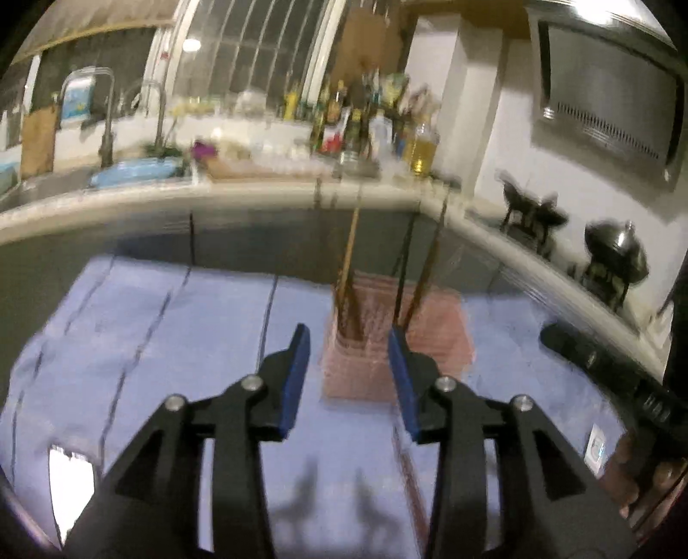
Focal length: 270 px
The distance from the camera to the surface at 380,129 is 1.04m.
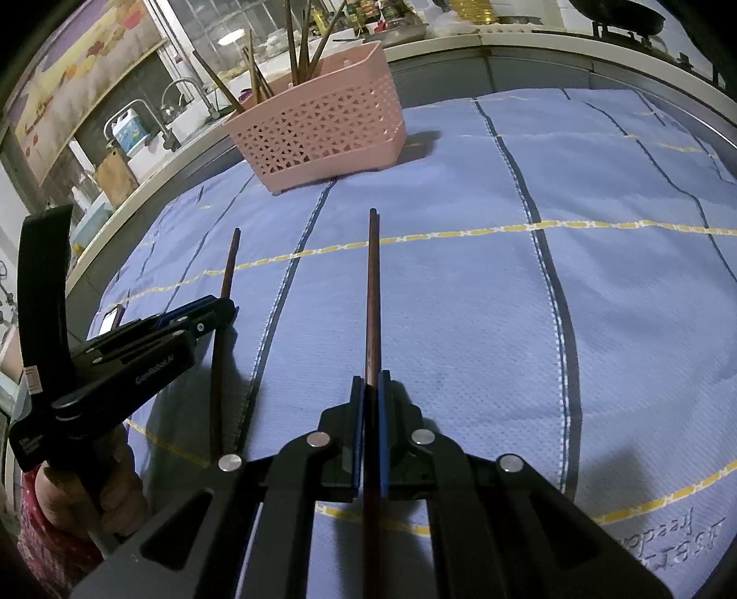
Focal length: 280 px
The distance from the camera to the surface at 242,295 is 0.20m.
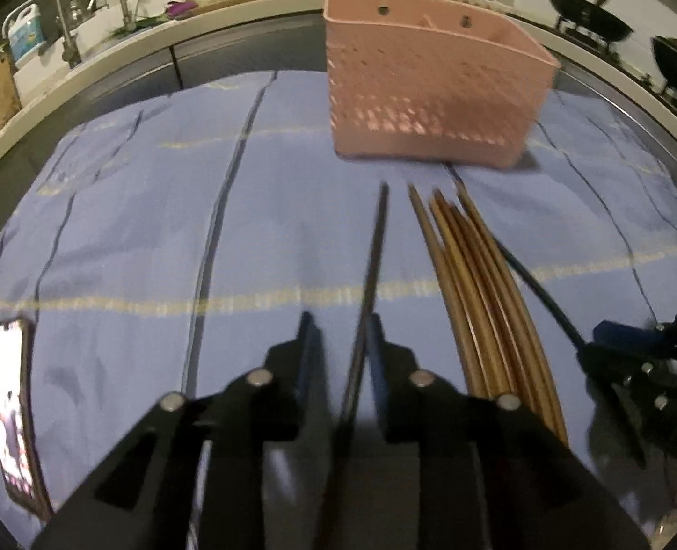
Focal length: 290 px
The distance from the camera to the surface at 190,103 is 0.27m.
